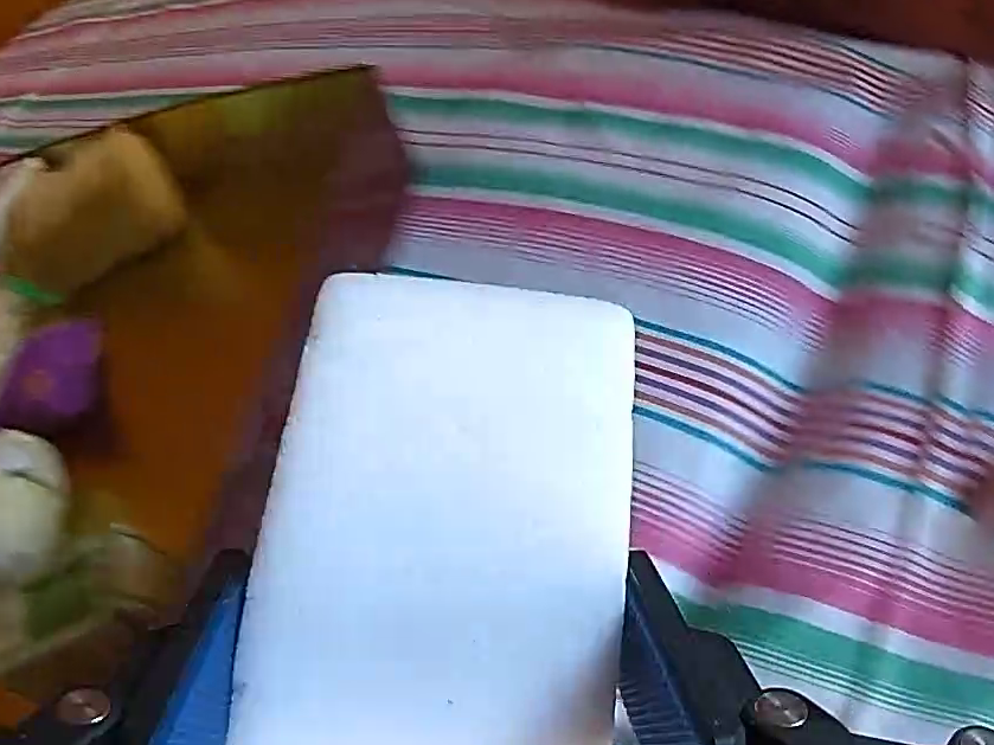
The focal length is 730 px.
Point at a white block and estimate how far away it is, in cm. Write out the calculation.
Location: (435, 588)
Opposite edges: (257, 549), (623, 600)
Size in pixels = √((623 - 257)² + (600 - 549)²) = 370 px
Actual size ≈ 5.6 cm
Depth = focal length · actual size / size in pixels = 730 · 5.6 / 370 = 11.0 cm
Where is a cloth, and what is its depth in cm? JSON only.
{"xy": [870, 256], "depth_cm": 22.3}
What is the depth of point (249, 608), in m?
0.10
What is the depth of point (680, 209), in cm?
25.0
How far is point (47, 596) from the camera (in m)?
0.19
